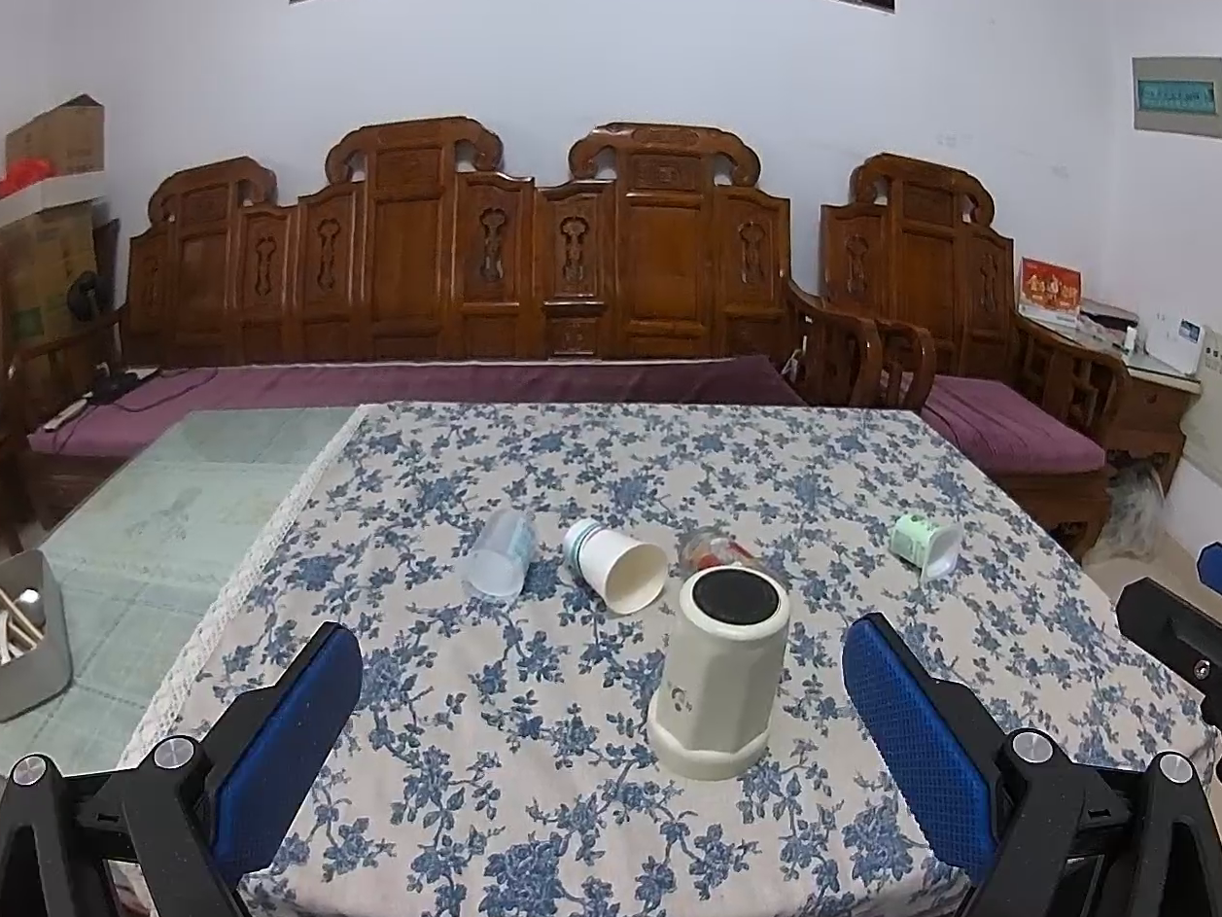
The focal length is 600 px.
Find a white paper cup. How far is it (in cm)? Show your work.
Position in the image: (618, 564)
Edge pixels: (578, 522), (654, 600)
Size in pixels = √((654 - 578)² + (600 - 522)²) = 109 px
Actual size ≈ 10.2 cm
Distance from the camera = focal length × actual size / size in pixels = 600 × 10.2 / 109 = 56.1 cm
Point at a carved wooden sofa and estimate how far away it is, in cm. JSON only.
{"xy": [461, 279], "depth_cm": 155.6}
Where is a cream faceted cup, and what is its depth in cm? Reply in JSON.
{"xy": [723, 674], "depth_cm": 32.9}
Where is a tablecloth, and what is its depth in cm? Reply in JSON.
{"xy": [703, 814], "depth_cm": 34.4}
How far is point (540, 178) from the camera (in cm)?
153.1
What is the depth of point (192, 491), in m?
0.693
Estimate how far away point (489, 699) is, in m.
0.430
